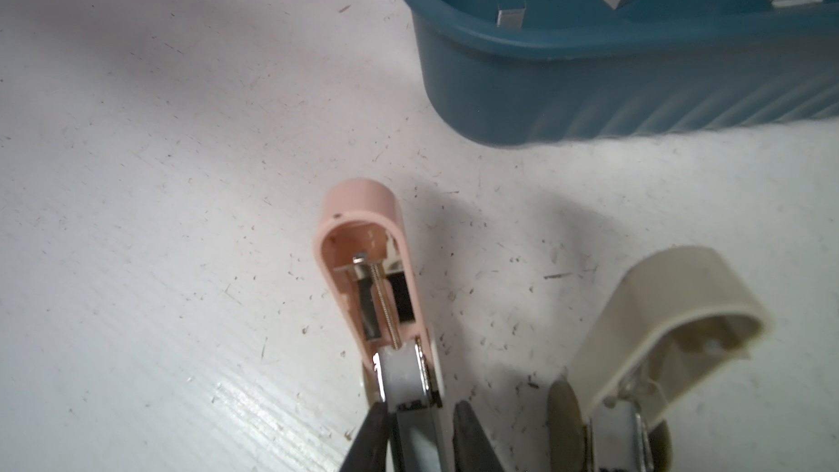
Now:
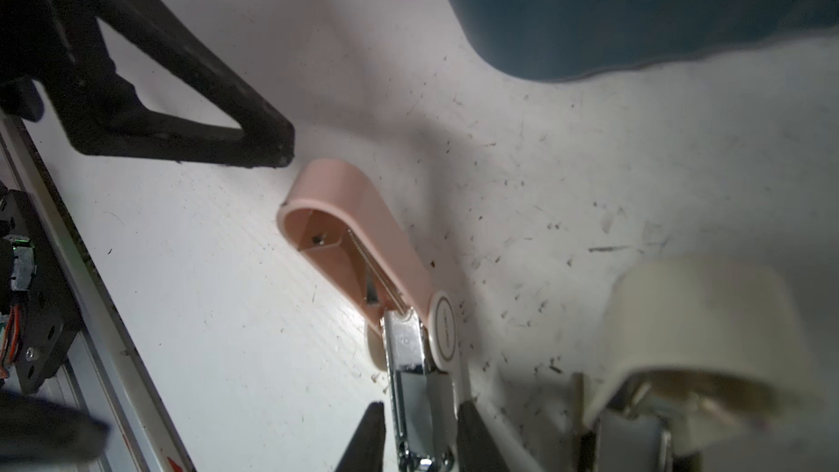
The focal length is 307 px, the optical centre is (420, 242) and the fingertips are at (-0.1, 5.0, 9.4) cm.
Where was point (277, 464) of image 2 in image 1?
out of view
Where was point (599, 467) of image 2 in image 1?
[596, 457]
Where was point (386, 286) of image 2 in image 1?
[387, 315]
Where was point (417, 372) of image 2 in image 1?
[415, 408]
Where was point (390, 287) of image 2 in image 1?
[394, 314]
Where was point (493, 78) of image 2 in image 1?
[451, 139]
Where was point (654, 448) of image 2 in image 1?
[631, 428]
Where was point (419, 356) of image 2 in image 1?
[418, 390]
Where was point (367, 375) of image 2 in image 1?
[338, 433]
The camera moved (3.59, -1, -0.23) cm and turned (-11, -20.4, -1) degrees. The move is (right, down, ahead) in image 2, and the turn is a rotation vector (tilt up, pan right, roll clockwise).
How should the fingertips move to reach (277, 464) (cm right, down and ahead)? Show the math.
Same point in image 1: out of view, so can't triangulate
Depth by eye ~ 14.7 cm
Right of the camera ~ -6.9 cm
Down from the camera ~ 10.0 cm
From the fingertips = (right, down, depth) - fingertips = (-6.9, 10.0, 14.7) - (-0.1, 5.0, 9.4) = (-6.8, 5.0, 5.3) cm
Between the fingers? no
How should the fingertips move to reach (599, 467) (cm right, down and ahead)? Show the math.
Same point in image 1: (596, 457)
Lens distortion: small
Corrected for the turn = (596, 457) rotated by (11, 20.4, 1) degrees = (742, 433)
Parallax in x = 742 - 599 = 143 px
Pixels from centre = 742 - 420 = 322 px
Depth = (focal length * move right - pixels from centre * move ahead) / parallax = (307 * 3.59 - 322 * (-0.23)) / 143 = (1102.13 - (-74.06)) / 143 = 1176.19 / 143 = 8.2 cm
Right of the camera ~ 4.8 cm
Down from the camera ~ 5.7 cm
From the fingertips = (right, down, depth) - fingertips = (4.8, 5.7, 8.2) - (-0.1, 5.0, 9.4) = (4.9, 0.7, -1.2) cm
Between the fingers? maybe
